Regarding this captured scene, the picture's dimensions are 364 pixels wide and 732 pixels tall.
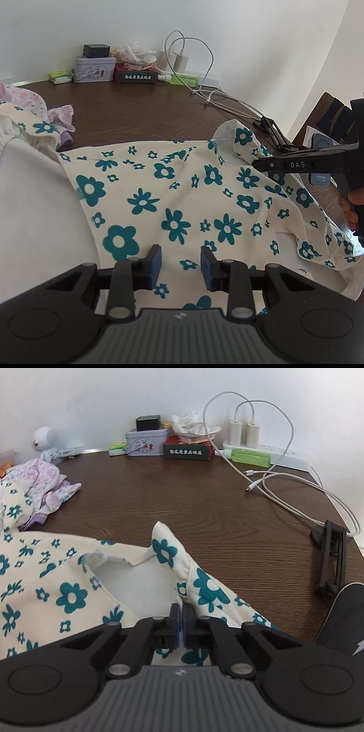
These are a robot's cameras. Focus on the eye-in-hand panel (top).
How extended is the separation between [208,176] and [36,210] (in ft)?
0.617

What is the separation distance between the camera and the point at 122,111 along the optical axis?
35.2 centimetres

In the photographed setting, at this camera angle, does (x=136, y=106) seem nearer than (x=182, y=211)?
No

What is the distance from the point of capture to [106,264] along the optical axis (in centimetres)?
14.2

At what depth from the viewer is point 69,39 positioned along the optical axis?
39.8cm

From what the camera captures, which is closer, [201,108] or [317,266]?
[317,266]

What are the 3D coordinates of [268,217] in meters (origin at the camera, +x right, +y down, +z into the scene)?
(0.100, 0.039, 0.223)

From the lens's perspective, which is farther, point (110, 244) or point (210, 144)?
point (210, 144)

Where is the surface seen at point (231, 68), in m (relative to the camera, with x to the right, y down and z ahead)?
(0.189, -0.443, 0.708)

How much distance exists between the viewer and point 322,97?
0.720 meters

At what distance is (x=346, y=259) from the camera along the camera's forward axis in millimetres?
185

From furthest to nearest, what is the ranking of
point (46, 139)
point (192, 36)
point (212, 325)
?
point (192, 36)
point (46, 139)
point (212, 325)

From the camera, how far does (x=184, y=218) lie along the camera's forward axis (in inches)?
7.73

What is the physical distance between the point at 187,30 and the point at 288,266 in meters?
0.673

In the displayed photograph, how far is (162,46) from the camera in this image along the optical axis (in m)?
0.545

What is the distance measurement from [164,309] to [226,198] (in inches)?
7.06

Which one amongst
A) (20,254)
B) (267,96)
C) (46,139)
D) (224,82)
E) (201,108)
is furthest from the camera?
(267,96)

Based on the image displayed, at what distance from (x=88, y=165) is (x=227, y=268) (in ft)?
0.561

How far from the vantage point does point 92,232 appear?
16.0 cm

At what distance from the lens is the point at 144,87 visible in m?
0.480

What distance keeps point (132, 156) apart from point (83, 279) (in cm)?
18.6

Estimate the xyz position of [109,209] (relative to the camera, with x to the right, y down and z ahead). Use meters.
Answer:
(-0.064, 0.024, 0.176)

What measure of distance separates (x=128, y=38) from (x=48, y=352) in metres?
0.651
